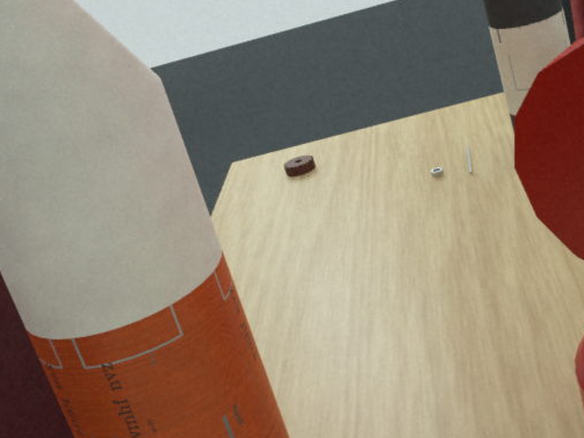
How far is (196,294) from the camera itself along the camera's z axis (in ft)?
1.349

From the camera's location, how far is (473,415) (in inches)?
21.38

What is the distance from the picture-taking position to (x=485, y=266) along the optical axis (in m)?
0.693

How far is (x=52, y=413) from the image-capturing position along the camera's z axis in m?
1.167

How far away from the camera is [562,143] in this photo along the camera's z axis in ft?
1.352

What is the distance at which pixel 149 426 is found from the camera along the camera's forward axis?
0.415 m

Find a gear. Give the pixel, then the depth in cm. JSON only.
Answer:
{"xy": [300, 165], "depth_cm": 97.6}

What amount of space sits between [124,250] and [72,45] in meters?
0.079

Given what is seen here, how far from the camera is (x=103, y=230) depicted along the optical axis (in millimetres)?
385

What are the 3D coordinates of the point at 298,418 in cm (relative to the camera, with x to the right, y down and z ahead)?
(0.4, 11.5, 59.2)

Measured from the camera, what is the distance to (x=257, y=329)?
2.334ft

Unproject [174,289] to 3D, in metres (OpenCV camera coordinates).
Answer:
(-0.046, 0.028, 0.403)
